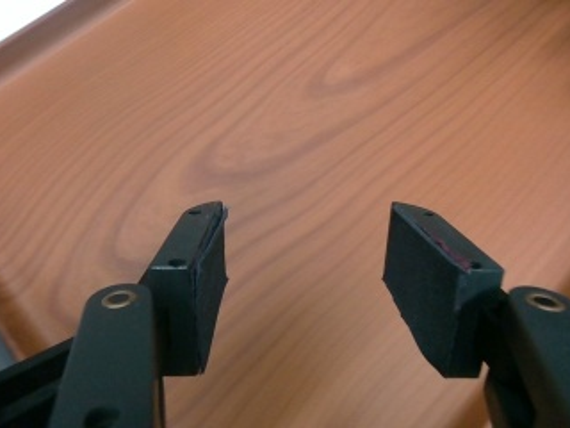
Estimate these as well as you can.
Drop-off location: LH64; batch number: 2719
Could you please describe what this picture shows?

Two dark gripper fingers are held open above an empty, brown wood-grain surface with a raised edge.

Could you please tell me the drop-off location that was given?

LH64

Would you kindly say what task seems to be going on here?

No clear task; gripper open and empty

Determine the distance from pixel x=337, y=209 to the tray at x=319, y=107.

approximately 5.2 cm

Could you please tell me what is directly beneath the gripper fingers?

A wood-grain surface

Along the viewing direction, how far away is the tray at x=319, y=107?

approximately 18.6 cm

